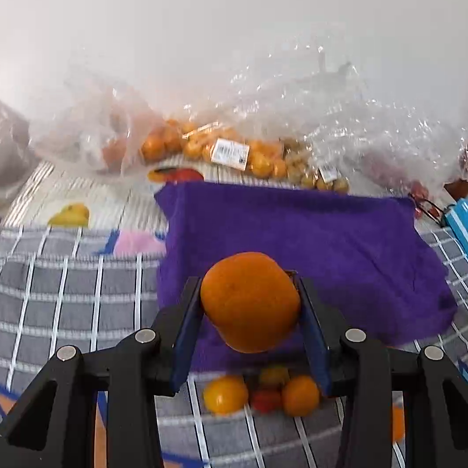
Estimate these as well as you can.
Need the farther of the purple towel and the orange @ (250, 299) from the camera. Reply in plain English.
Of the purple towel and the orange @ (250, 299), the camera is farther from the purple towel.
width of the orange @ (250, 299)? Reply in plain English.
From the image, the width of the orange @ (250, 299) is estimated at 3.5 centimetres.
